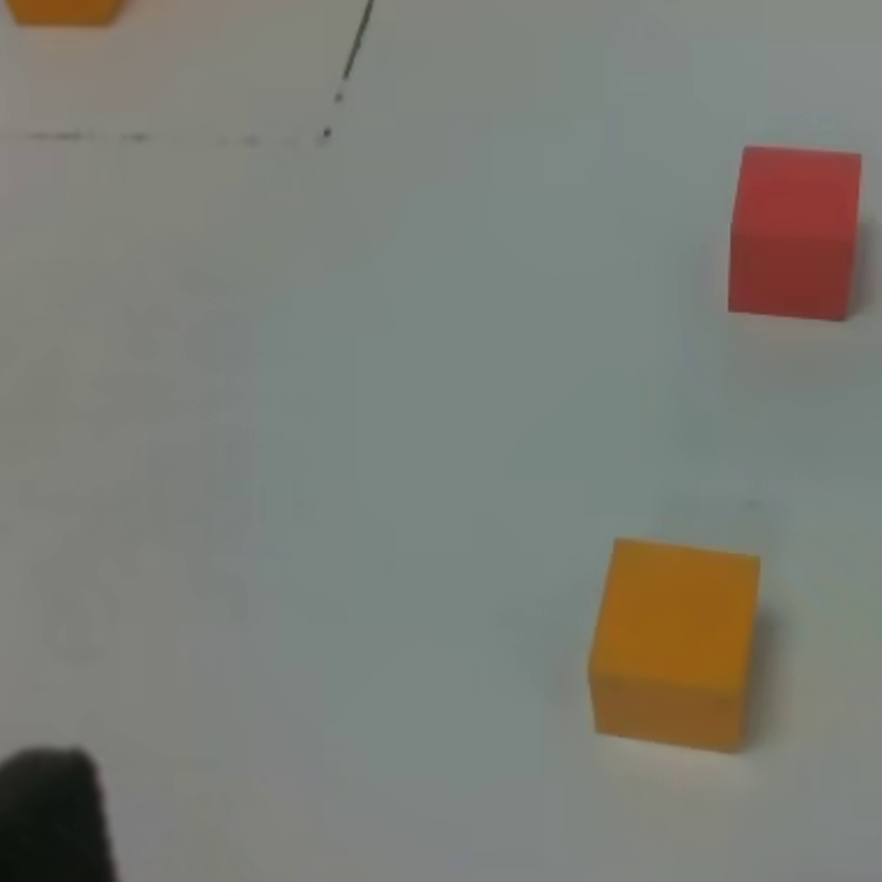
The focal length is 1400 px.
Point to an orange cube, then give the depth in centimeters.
(676, 641), 35.6 centimetres
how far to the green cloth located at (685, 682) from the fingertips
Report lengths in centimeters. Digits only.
Not found.
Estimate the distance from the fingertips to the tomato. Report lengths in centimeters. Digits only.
Not in view.
